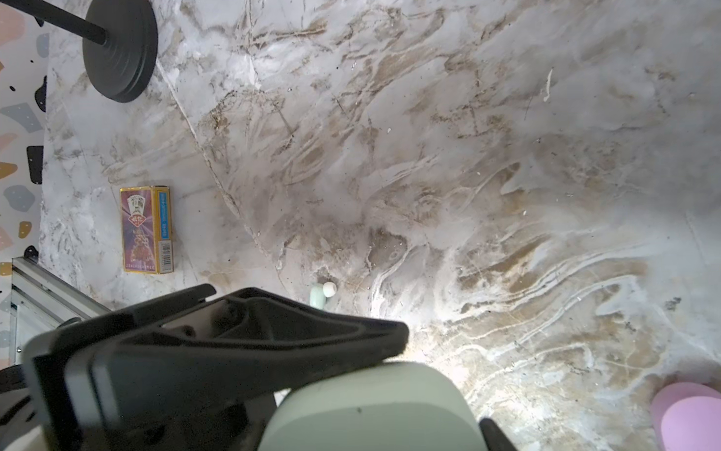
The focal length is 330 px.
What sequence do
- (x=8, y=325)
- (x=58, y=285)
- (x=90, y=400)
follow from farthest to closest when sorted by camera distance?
(x=8, y=325) → (x=58, y=285) → (x=90, y=400)

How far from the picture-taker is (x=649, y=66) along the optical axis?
193 millimetres

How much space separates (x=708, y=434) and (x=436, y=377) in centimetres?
19.1

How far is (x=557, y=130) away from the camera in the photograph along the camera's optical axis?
213mm

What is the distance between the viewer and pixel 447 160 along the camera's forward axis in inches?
9.59

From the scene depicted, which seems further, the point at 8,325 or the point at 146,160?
the point at 8,325

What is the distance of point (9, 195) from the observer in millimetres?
522

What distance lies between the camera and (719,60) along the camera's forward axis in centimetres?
18.0

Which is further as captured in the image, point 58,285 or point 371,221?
point 58,285

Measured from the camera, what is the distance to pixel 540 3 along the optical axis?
21.8 centimetres

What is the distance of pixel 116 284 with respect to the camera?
42.5 centimetres

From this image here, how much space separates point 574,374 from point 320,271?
204 mm

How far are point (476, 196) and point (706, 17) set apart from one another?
148 millimetres

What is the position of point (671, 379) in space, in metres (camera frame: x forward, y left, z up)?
(0.186, -0.188, -0.087)

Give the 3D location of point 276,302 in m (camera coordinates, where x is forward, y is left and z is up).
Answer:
(0.129, 0.033, -0.029)

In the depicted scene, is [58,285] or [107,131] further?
[58,285]

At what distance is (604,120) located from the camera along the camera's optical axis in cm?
20.2

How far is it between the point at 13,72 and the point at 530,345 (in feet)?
2.398

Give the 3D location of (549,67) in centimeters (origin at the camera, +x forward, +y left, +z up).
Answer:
(21.6, -12.2, 9.5)

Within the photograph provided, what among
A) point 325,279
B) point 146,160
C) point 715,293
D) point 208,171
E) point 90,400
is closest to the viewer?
point 90,400

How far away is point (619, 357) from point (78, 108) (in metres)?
0.622

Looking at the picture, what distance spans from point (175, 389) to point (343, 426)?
0.047 meters

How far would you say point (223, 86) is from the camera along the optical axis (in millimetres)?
339
